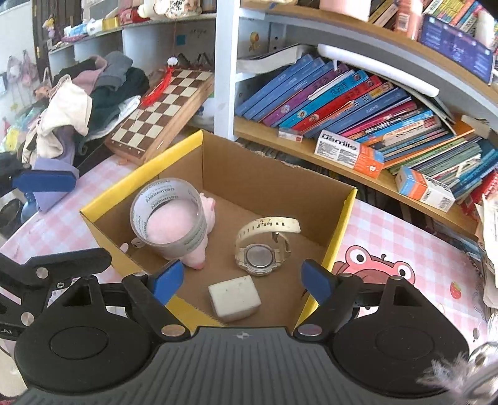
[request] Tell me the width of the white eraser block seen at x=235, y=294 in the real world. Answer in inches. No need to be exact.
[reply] ~2 inches
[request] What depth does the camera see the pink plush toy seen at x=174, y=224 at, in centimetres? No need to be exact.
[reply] ~26 centimetres
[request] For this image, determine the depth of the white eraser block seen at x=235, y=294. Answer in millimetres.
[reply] ~248 millimetres
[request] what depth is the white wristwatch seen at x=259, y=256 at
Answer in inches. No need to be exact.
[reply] ~12 inches
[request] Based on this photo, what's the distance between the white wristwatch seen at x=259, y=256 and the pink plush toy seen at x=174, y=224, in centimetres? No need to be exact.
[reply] ~12 centimetres
